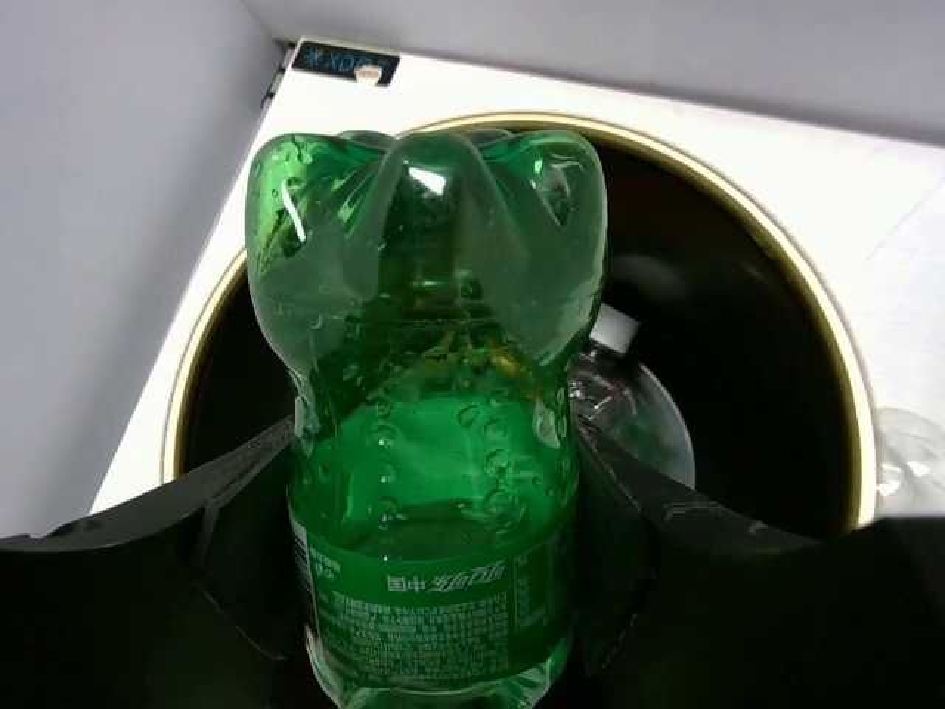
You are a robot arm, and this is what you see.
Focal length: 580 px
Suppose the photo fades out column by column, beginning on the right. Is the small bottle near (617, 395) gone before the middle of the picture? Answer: Yes
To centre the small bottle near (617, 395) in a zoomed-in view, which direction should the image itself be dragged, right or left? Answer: Left
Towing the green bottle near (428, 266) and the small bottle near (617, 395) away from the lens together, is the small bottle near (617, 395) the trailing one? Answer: No
